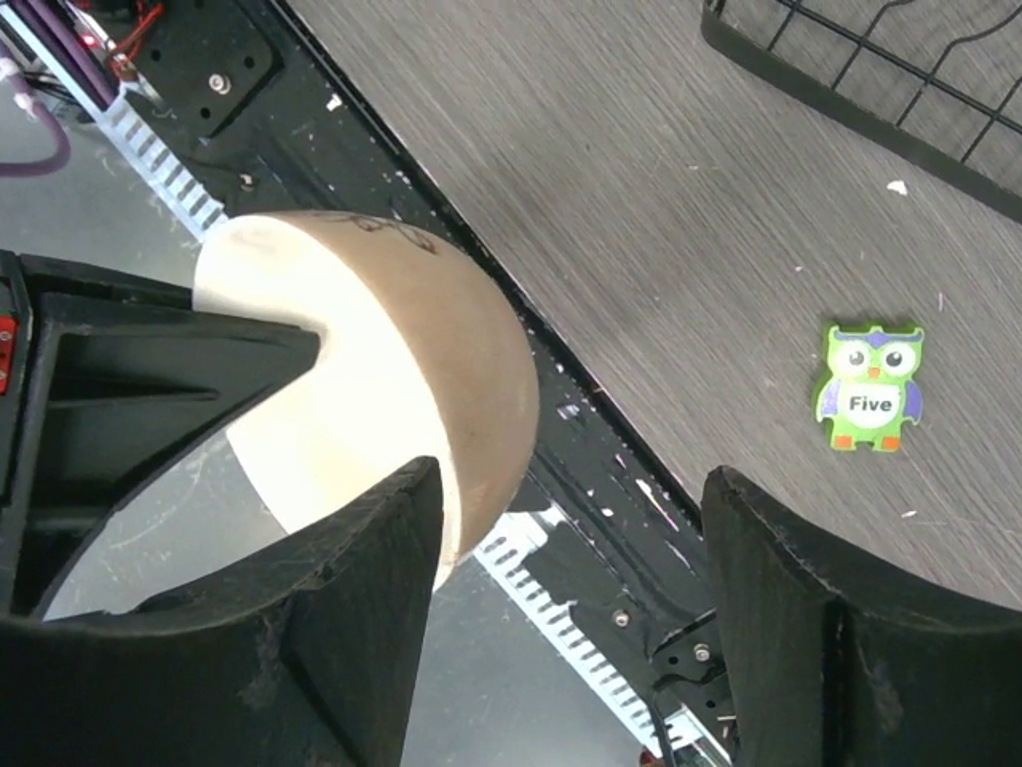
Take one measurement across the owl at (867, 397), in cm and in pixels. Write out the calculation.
Real span ≈ 6.2 cm
Opposite edges: (866, 441), (870, 328)
Span in the image = √((870 − 866)² + (441 − 328)²) = 113 px
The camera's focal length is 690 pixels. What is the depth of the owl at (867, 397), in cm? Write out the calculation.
Distance from the camera = focal length × real span ÷ span in the image = 690 × 6.2 ÷ 113 = 37.9 cm
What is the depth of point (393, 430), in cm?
24.5
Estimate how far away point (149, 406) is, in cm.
20.3
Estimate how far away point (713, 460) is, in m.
0.410
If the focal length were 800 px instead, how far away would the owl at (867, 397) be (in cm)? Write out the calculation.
Distance from the camera = focal length × real span ÷ span in the image = 800 × 6.2 ÷ 113 = 43.9 cm
